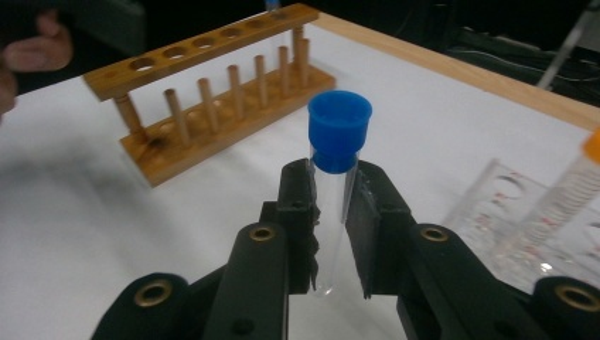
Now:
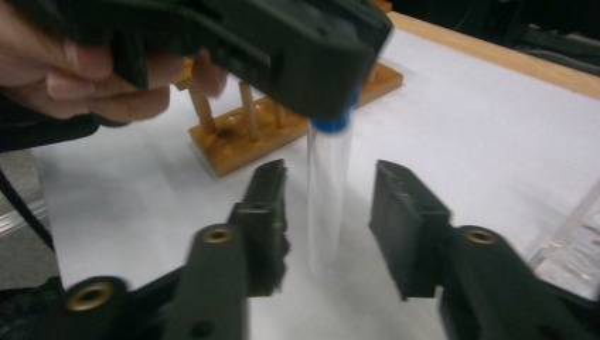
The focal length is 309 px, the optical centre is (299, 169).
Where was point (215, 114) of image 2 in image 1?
[147, 123]
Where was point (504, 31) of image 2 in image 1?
[442, 33]
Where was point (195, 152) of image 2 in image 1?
[127, 162]
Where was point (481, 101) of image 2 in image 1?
[406, 101]
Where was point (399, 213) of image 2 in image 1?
on the gripper
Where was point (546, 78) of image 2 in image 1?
[464, 78]
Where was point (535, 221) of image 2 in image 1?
[446, 209]
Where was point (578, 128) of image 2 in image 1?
[485, 123]
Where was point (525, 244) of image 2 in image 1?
hidden
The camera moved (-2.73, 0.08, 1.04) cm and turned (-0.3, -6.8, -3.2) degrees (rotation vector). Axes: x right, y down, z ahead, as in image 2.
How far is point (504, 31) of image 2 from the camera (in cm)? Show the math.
Match in image 1: (442, 33)
Lens distortion: small
Without the rotation = (442, 33) rotated by (0.3, 6.8, 3.2) degrees = (498, 32)
Parallax in x = 498 - 504 = -6 px, too small to triangulate
Depth ≈ 139.4 cm
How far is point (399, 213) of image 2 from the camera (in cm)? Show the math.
Match in image 1: it moves with the camera, so can't triangulate
Depth ≈ 8.3 cm
